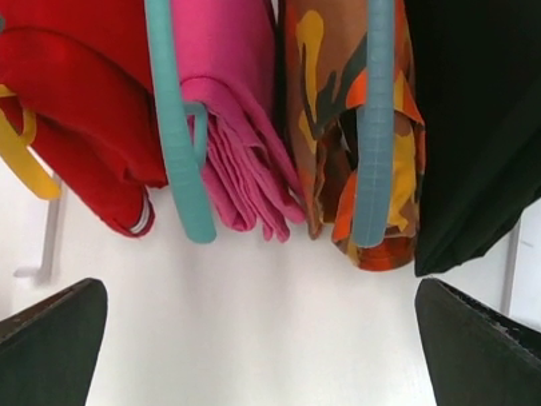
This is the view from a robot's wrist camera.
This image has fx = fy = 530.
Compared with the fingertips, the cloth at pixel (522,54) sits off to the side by 130 mm to the right.
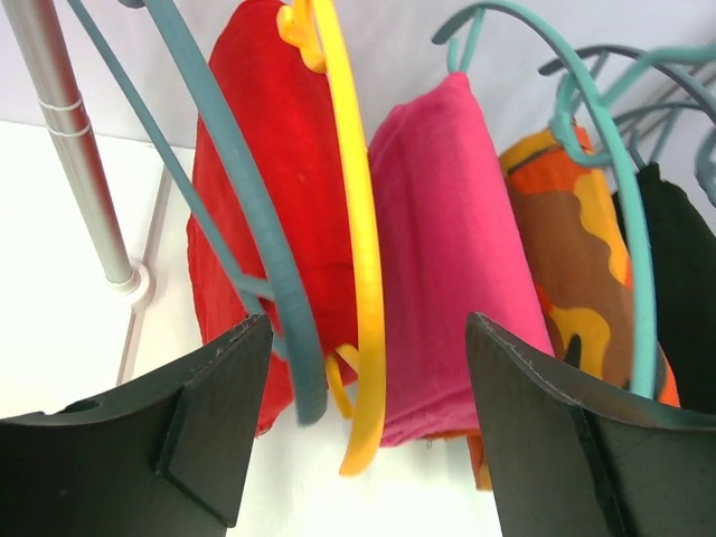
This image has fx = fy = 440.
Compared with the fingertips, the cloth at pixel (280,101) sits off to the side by 50 mm to the left.
